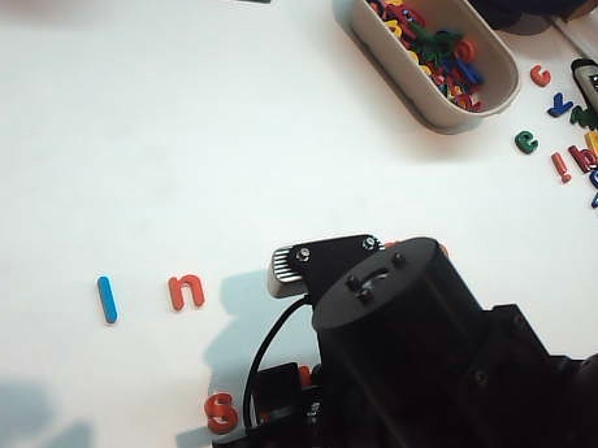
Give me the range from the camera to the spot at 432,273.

around 8.7 inches

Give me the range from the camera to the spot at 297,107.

around 20.6 inches

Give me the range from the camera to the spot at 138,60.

around 19.2 inches

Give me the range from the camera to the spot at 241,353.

around 16.5 inches

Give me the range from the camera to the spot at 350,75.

around 22.0 inches

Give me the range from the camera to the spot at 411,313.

around 8.4 inches

